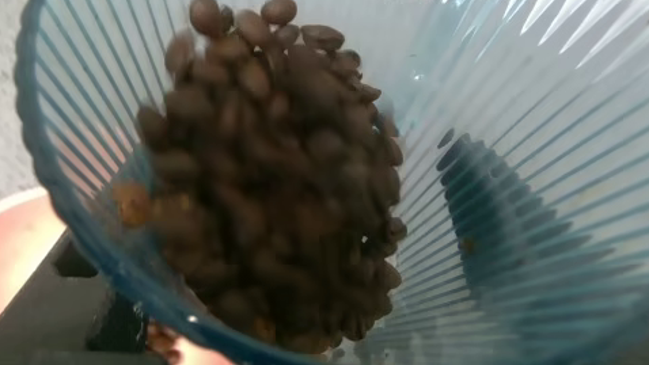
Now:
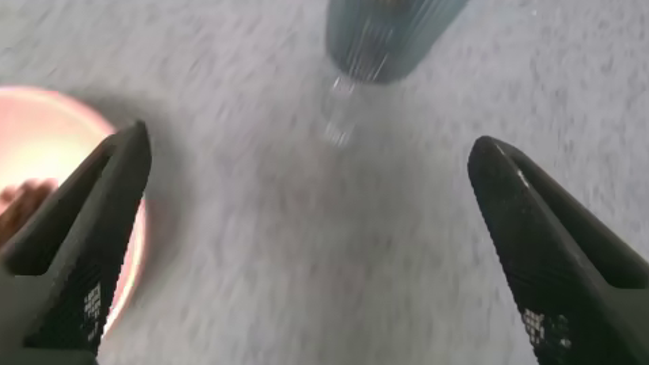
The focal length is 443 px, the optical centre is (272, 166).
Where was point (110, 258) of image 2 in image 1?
on the gripper
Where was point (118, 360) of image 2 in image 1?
out of view
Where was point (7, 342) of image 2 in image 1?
on the gripper
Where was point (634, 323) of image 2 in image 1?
on the gripper
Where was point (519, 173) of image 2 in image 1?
on the gripper
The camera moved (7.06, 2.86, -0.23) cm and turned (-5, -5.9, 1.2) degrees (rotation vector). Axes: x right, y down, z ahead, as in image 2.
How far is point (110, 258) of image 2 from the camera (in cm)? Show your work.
In image 1: it moves with the camera, so can't triangulate
Depth by eye ~ 9.3 cm
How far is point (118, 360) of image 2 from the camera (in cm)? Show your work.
In image 1: out of view, so can't triangulate
Depth by eye ~ 25.0 cm
